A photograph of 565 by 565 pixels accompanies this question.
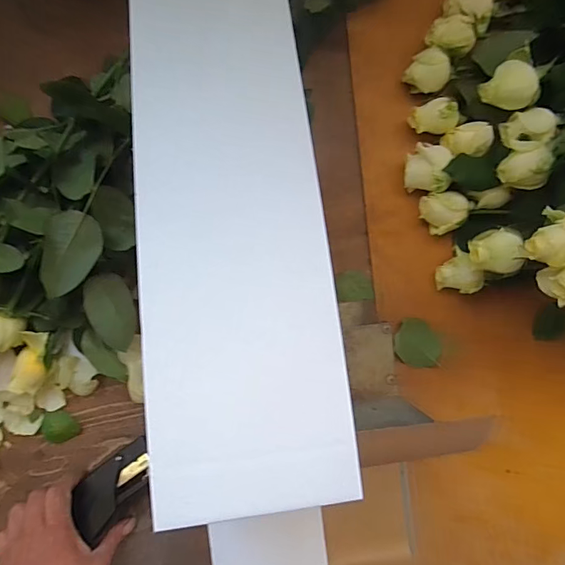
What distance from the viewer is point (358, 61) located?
1.519 ft

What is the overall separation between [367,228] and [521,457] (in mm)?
322

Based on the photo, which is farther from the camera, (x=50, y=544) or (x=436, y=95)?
(x=436, y=95)

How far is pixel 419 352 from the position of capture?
47.1 centimetres

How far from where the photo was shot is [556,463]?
1.623 feet

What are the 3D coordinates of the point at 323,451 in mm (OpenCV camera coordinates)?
(25, 102, 253)

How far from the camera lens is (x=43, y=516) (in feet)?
1.31

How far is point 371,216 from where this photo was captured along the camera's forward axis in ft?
1.56

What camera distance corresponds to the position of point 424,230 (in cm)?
47.0

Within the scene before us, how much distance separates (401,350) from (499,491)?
0.675ft

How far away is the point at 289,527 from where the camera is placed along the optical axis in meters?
0.45

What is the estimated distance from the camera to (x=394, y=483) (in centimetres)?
46.0

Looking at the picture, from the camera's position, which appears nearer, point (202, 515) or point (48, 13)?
point (202, 515)

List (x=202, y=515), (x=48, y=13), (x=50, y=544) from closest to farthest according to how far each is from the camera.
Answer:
(x=202, y=515)
(x=50, y=544)
(x=48, y=13)

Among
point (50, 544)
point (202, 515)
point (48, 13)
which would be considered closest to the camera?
point (202, 515)

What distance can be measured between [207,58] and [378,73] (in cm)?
22.7

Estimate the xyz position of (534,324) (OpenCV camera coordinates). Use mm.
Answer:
(295, 49, 492)

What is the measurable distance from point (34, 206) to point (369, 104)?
361mm

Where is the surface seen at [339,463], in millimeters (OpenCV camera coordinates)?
(34, 108, 251)

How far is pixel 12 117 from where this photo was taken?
442mm

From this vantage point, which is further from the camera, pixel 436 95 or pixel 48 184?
pixel 436 95

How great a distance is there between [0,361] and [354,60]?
0.49 meters

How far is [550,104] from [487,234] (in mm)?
157
